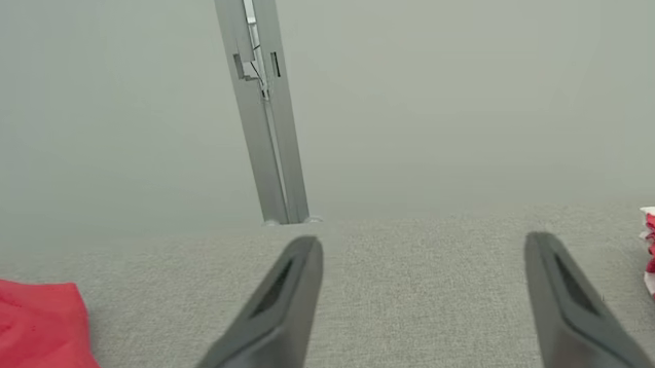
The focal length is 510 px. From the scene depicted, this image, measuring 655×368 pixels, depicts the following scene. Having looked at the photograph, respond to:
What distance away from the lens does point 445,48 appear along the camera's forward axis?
0.72 m

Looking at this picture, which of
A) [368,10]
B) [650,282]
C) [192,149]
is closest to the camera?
[650,282]

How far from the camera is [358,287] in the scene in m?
0.38

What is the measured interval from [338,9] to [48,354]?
0.57m

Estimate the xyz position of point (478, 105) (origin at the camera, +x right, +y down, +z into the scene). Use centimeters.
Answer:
(22.6, -11.9, 74.5)

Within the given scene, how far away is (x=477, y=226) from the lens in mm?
455

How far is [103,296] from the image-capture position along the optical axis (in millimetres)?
421

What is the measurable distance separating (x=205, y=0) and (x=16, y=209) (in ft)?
1.55

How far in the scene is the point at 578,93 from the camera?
721mm

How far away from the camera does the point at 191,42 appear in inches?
29.86

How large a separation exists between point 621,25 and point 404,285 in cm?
56.4

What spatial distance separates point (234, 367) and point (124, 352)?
0.31m

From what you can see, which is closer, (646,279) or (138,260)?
(646,279)

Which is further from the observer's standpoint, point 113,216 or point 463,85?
point 113,216

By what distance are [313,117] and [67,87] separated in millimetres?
360

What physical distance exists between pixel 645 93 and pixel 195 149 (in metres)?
0.69

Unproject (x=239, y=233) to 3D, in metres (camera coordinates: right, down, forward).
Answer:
(-0.085, 0.049, 0.508)

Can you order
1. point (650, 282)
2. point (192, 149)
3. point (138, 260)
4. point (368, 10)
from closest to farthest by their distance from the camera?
1. point (650, 282)
2. point (138, 260)
3. point (368, 10)
4. point (192, 149)

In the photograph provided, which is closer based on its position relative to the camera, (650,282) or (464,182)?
(650,282)

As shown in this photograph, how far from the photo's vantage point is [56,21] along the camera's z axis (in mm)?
765

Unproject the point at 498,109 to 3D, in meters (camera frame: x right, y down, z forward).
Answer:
(0.256, -0.113, 0.744)

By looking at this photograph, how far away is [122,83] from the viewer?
0.79 m

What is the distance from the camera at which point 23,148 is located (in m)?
0.85
